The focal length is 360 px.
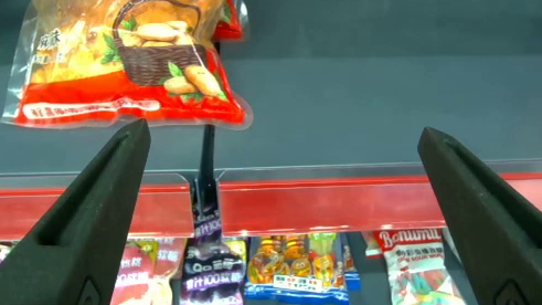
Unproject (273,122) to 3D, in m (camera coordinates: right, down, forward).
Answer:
(0.001, -0.024, 0.280)

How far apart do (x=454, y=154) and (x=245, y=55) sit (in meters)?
0.261

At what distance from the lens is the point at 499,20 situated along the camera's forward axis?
15.37 inches

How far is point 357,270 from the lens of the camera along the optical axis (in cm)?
60.7

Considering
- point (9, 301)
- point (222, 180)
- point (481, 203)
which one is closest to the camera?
point (9, 301)

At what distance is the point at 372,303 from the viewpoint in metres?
0.573

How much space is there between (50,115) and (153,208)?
11.8 centimetres

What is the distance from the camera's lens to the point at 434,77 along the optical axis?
323 millimetres

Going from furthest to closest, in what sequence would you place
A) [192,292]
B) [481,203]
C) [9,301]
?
[192,292], [481,203], [9,301]

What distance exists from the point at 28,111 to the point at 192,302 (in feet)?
1.368

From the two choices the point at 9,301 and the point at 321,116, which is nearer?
the point at 9,301

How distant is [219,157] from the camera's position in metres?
0.253

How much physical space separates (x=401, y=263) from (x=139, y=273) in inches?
17.27

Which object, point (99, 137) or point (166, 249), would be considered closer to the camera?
point (99, 137)

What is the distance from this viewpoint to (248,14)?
0.390 m

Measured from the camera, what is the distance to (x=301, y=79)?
31.8 cm

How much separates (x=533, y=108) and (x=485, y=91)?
0.128ft

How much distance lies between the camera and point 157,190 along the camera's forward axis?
0.777ft

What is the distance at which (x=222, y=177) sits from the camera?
24.1 cm

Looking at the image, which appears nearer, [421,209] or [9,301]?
[9,301]

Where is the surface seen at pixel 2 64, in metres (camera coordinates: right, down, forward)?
(-0.258, -0.084, 0.330)

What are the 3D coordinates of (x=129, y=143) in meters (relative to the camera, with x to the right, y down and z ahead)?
(-0.044, -0.003, 0.109)

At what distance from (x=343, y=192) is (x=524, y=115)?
176 mm
